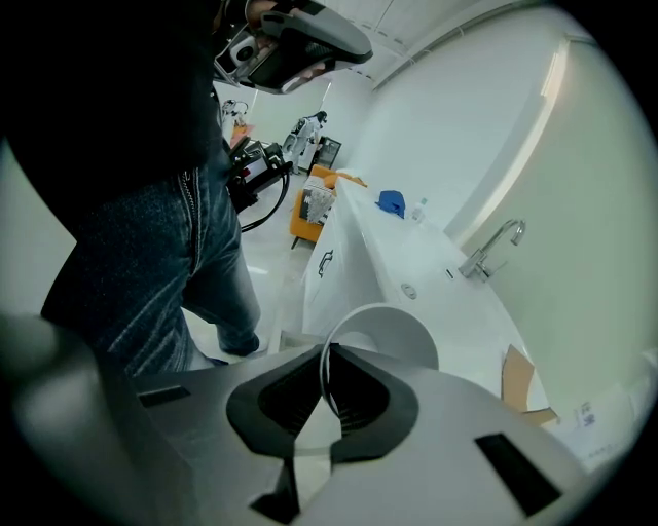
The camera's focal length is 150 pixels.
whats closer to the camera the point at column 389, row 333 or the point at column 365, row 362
point at column 365, row 362
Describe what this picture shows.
A wide-angle view from a gripper holding a white rounded object beside a white counter with a sink, while a person in jeans and a dark top stands on the left holding a device.
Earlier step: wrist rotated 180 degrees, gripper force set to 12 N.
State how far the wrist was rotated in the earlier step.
180 degrees
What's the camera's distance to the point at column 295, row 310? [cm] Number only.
101.5
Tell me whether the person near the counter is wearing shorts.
No, long jeans.
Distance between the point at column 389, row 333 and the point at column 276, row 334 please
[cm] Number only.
20.6
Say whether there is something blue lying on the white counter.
Yes, a crumpled blue item is lying on the counter.
